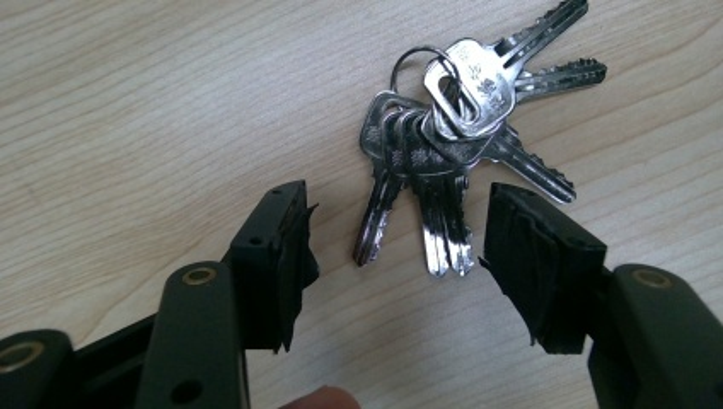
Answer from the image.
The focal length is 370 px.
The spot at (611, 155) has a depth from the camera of 10.7cm.
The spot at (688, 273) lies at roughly 11.3cm from the camera.
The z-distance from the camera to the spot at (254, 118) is 10.9cm.
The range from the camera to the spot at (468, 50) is 9.7cm.
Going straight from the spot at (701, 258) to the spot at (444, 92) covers 9.4cm.
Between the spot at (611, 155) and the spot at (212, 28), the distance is 12.1cm.
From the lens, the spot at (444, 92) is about 10.2cm away.
